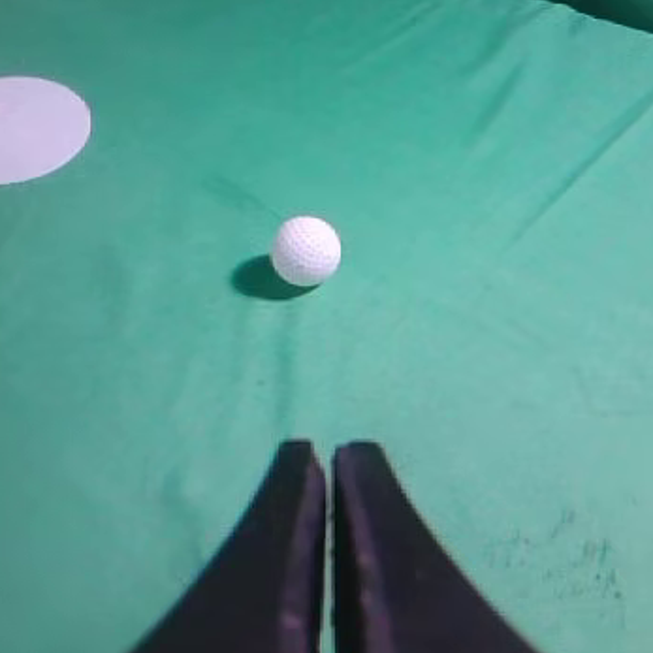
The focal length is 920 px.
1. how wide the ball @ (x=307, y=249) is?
3.9 cm
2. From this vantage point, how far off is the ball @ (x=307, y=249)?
52.0 cm
